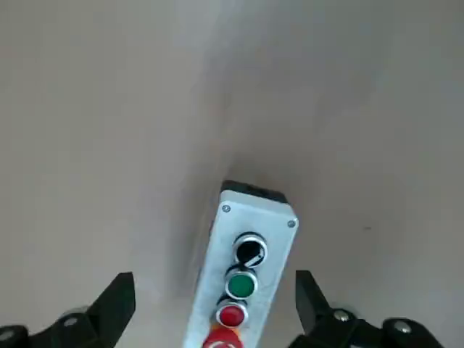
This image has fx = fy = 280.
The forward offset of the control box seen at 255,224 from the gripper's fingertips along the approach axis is 8.4 centimeters.
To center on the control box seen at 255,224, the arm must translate right.
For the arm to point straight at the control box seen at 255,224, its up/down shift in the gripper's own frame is 0.3 centimeters up.
